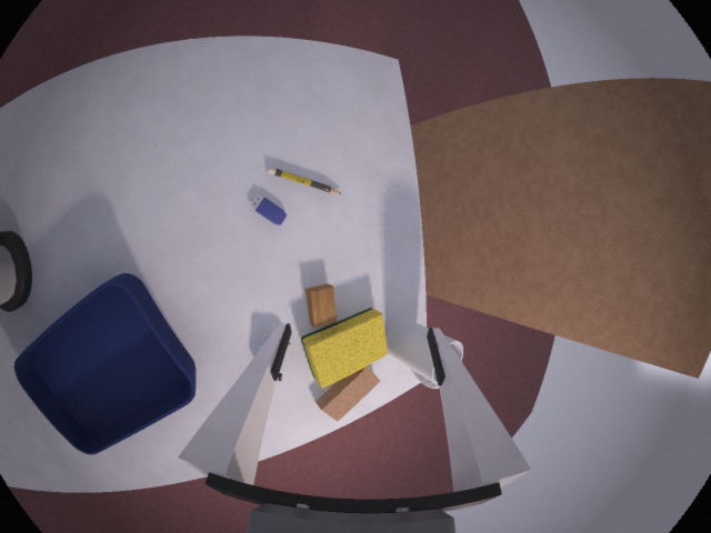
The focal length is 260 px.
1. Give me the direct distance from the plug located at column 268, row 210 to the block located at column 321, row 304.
12.4 centimeters.
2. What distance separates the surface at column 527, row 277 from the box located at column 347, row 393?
52.8 centimeters.
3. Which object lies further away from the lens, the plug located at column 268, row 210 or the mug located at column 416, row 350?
The mug.
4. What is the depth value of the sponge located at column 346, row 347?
31.1 centimeters.
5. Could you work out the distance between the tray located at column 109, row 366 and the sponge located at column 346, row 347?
29.9 centimeters.
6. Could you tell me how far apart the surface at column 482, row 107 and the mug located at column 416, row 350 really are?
62.5 centimeters.
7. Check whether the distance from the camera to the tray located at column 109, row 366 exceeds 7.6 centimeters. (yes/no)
Yes.
